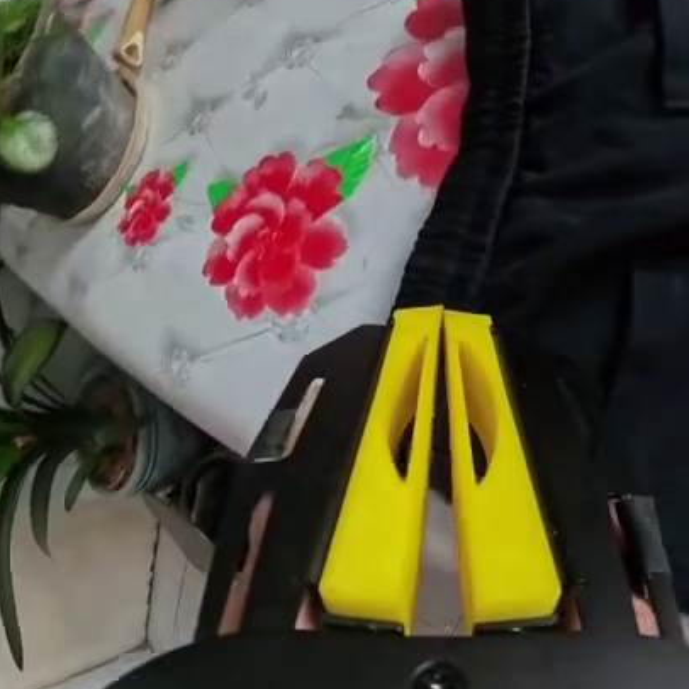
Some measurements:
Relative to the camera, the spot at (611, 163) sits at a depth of 0.187 meters.
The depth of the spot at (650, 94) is 0.177 meters.
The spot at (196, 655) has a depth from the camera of 0.055 meters.
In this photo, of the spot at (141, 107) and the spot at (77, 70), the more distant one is the spot at (141, 107).
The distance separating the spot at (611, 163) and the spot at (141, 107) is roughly 0.386 meters.
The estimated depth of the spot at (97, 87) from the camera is 0.329 meters.
